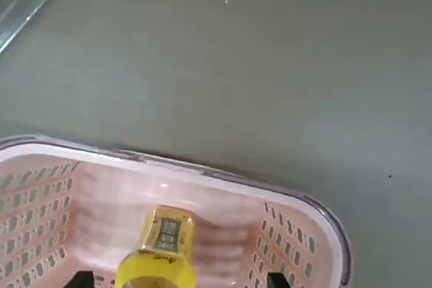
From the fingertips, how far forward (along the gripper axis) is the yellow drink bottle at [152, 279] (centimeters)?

about 5.5cm

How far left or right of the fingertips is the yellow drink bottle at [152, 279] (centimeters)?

2.5cm to the left

